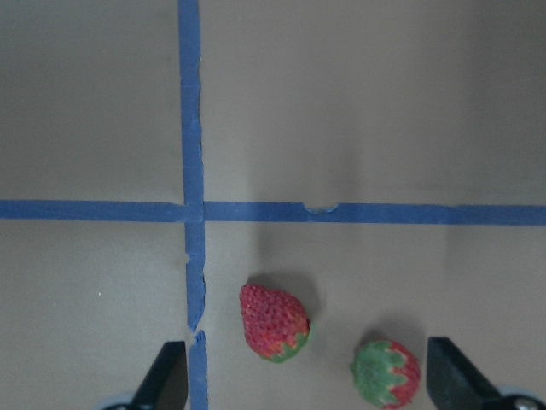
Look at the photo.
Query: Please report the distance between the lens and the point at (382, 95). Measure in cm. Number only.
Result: 18.4
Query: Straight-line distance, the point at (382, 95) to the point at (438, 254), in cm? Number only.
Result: 8.3
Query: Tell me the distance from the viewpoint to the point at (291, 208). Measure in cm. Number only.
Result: 19.5
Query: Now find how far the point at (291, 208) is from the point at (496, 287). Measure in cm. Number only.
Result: 11.1
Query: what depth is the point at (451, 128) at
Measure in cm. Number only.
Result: 18.6
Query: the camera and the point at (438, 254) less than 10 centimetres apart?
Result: no
